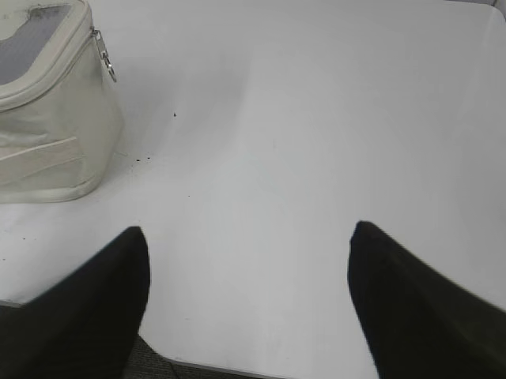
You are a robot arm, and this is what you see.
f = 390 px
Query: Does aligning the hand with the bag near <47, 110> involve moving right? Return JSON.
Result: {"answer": false}
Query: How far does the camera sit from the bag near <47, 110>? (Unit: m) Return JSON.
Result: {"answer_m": 0.299}
